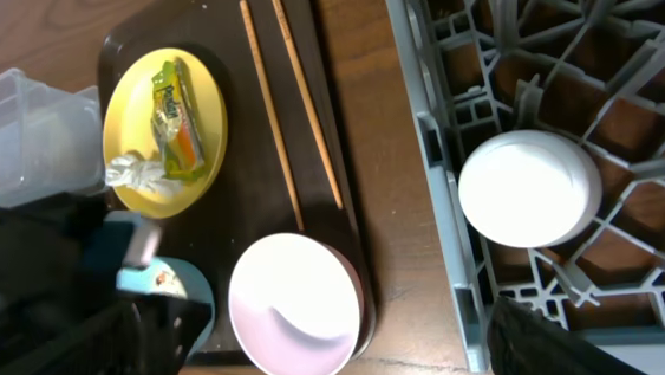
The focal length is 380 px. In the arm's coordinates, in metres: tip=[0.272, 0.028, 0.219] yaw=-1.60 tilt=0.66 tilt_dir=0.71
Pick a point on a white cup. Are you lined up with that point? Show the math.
White cup: at (529, 188)
Going straight down, the gripper lands at: (444, 250)
Error right in the picture ~ 0.054 m
Error up in the picture ~ 0.043 m
Picture right, in the arm's axes = (cos(yaw), sin(yaw)) = (cos(-1.60), sin(-1.60)) = (-0.029, -1.000)
Picture up, in the arm's axes = (-sin(yaw), cos(yaw)) = (1.000, -0.029)
Move = error right * picture right + error up * picture up = 0.054 * (-0.029, -1.000) + 0.043 * (1.000, -0.029) = (0.041, -0.055) m
New position = tip + move = (0.272, 0.028) + (0.041, -0.055) = (0.313, -0.027) m
Length of the move = sqrt(0.041**2 + (-0.055)**2) = 0.069 m
Lined up (within 0.02 m)? 0.069 >= 0.02, so no
